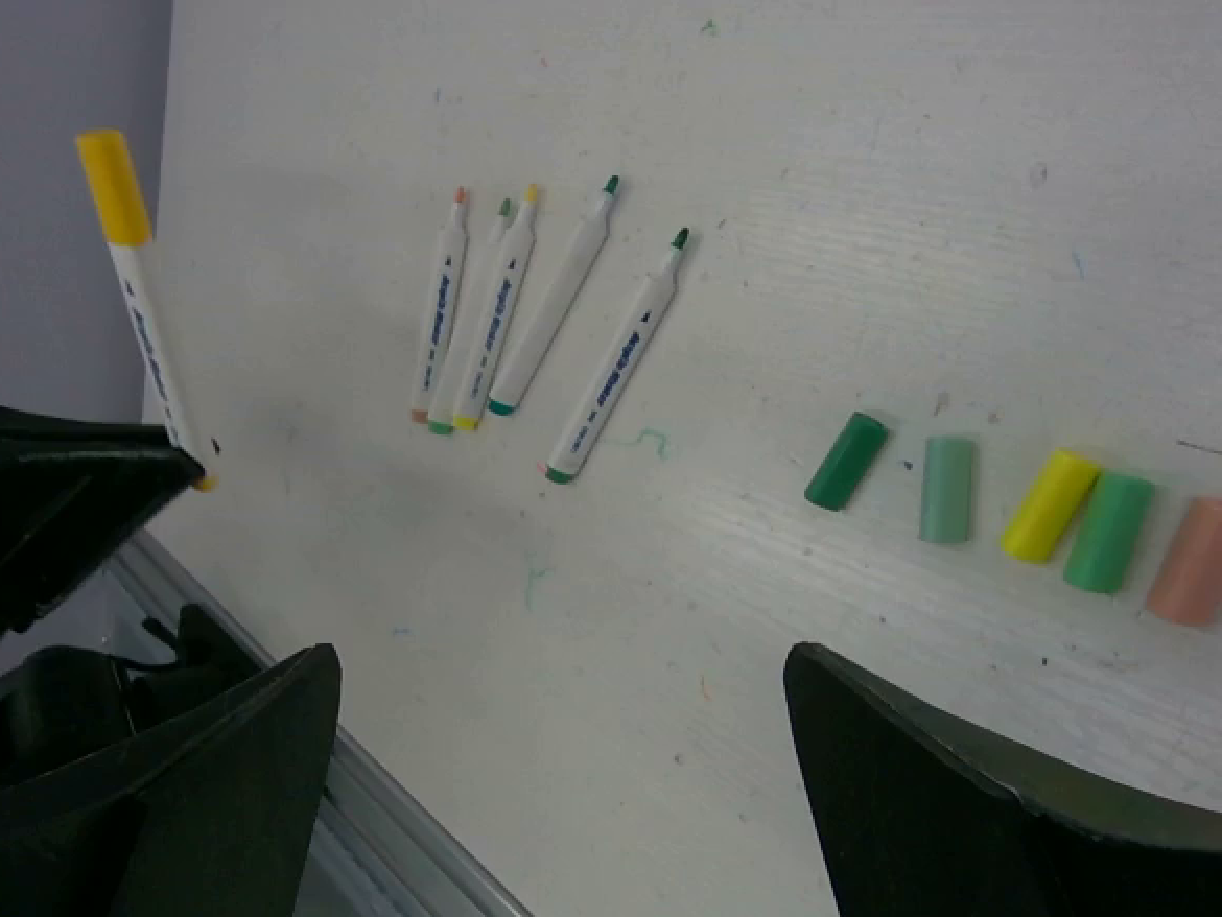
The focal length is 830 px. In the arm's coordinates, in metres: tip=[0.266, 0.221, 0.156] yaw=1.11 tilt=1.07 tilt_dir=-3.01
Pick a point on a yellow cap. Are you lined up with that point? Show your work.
Yellow cap: pixel (105, 157)
Where the gripper would land if lowered straight down: (902, 551)
Gap right in the picture ~ -0.149 m
Gap up in the picture ~ 0.112 m
Picture right, in the arm's axes = (cos(yaw), sin(yaw)) = (cos(1.11), sin(1.11)) = (0.445, 0.896)
Picture up, in the arm's axes = (-sin(yaw), cos(yaw)) = (-0.896, 0.445)
Move = gap right * picture right + gap up * picture up = -0.149 * (0.445, 0.896) + 0.112 * (-0.896, 0.445) = (-0.167, -0.084) m
Goal = tip + move = (0.266, 0.221) + (-0.167, -0.084) = (0.099, 0.137) m
Length of the move = sqrt((-0.167)**2 + (-0.084)**2) = 0.187 m
Lined up (within 0.02 m)? 0.187 >= 0.02, so no
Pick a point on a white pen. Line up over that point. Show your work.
White pen: pixel (602, 395)
Where the gripper would land if lowered straight down: (902, 551)
Gap right in the picture ~ -0.116 m
Gap up in the picture ~ 0.053 m
Picture right, in the arm's axes = (cos(yaw), sin(yaw)) = (cos(1.11), sin(1.11)) = (0.445, 0.896)
Picture up, in the arm's axes = (-sin(yaw), cos(yaw)) = (-0.896, 0.445)
Move = gap right * picture right + gap up * picture up = -0.116 * (0.445, 0.896) + 0.053 * (-0.896, 0.445) = (-0.099, -0.080) m
Goal = tip + move = (0.266, 0.221) + (-0.099, -0.080) = (0.167, 0.141) m
Length of the move = sqrt((-0.099)**2 + (-0.080)**2) = 0.127 m
Lined up before moving (within 0.02 m)? 0.127 >= 0.02, so no
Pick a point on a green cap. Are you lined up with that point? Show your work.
Green cap: pixel (1103, 548)
Where the gripper would land if lowered straight down: (902, 551)
Gap right in the picture ~ 0.055 m
Gap up in the picture ~ 0.006 m
Picture right, in the arm's axes = (cos(yaw), sin(yaw)) = (cos(1.11), sin(1.11)) = (0.445, 0.896)
Picture up, in the arm's axes = (-sin(yaw), cos(yaw)) = (-0.896, 0.445)
Move = gap right * picture right + gap up * picture up = 0.055 * (0.445, 0.896) + 0.006 * (-0.896, 0.445) = (0.019, 0.052) m
Goal = tip + move = (0.266, 0.221) + (0.019, 0.052) = (0.285, 0.273) m
Length of the move = sqrt(0.019**2 + 0.052**2) = 0.055 m
Lined up (within 0.02 m)? 0.055 >= 0.02, so no
